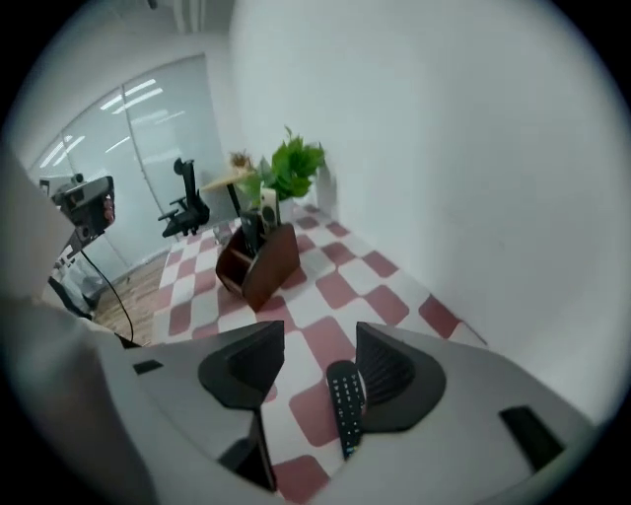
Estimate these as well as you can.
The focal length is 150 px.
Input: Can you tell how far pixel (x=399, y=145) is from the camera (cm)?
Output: 22.1 centimetres
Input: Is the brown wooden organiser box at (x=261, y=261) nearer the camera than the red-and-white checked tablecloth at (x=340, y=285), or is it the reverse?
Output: the brown wooden organiser box
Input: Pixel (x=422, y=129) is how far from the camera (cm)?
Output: 17.2 centimetres
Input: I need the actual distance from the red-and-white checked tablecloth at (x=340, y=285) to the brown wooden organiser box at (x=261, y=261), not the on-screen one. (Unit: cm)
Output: 17.3 centimetres
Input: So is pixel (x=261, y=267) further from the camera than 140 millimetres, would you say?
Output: yes
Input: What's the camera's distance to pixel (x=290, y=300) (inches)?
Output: 11.7 inches
